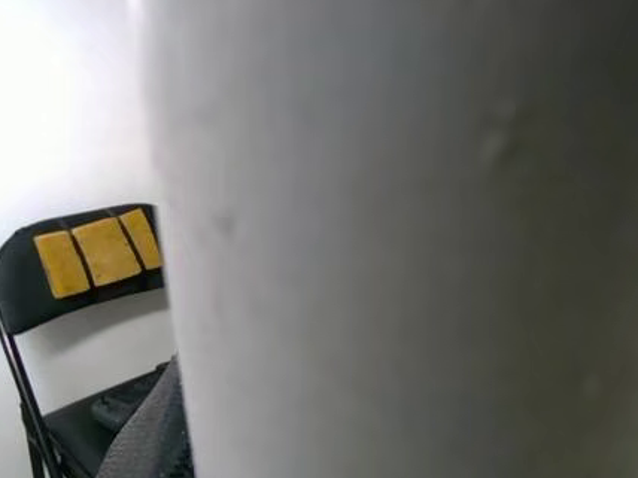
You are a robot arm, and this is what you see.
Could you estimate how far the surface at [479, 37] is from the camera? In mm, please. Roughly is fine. 40
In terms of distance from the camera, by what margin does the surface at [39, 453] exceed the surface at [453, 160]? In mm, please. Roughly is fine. 964
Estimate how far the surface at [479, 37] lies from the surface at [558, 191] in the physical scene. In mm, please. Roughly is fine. 12
